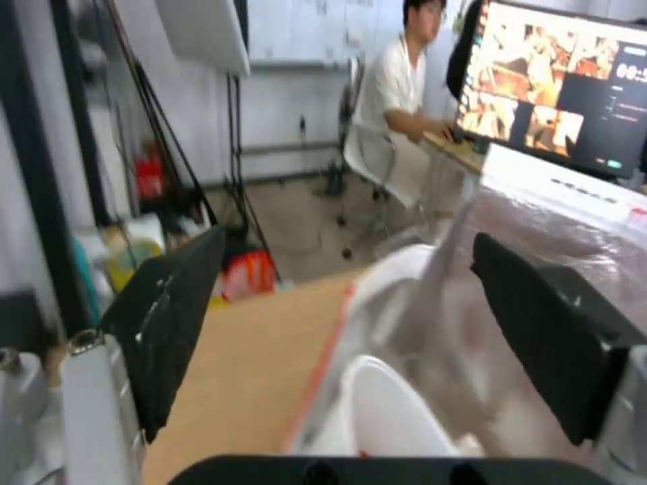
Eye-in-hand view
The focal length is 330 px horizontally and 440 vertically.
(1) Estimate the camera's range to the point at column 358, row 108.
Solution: 2.11 meters
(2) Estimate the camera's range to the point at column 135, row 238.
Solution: 0.98 meters
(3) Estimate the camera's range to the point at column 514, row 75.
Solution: 1.17 meters
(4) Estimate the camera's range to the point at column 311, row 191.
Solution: 2.98 meters
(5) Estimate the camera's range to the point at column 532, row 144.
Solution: 1.21 meters
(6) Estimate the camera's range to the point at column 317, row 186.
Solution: 3.06 meters
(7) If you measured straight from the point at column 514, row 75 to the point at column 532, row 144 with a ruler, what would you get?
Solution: 0.20 meters
